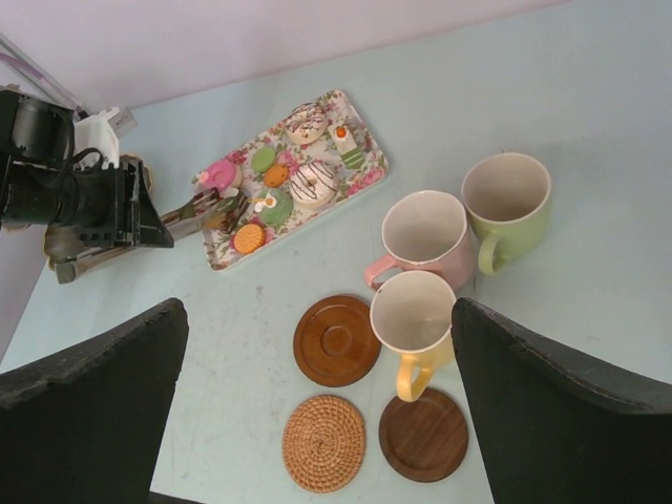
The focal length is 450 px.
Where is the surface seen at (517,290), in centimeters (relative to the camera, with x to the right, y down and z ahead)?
(19.4, 4.1, 49.3)

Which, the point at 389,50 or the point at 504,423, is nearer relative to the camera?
the point at 504,423

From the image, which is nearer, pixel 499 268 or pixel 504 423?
pixel 504 423

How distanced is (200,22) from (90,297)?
0.51 metres

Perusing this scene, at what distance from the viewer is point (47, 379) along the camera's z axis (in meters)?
0.08

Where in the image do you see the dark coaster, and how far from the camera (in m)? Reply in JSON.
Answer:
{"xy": [423, 436], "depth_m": 0.455}

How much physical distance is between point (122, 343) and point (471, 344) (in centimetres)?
9.2

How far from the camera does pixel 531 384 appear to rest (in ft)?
0.30

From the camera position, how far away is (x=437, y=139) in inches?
24.59

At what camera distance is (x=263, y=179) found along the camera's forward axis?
2.332 ft

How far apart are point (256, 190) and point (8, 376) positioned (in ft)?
2.09

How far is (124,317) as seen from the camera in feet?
2.28

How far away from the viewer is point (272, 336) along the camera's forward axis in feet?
1.90

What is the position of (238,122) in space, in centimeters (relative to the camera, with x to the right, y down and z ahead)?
(-17.6, -23.3, 80.6)

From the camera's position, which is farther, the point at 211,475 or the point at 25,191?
the point at 211,475

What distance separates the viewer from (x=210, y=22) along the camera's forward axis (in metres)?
0.76

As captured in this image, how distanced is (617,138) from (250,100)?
1.915 ft

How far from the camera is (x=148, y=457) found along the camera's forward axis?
0.377 feet
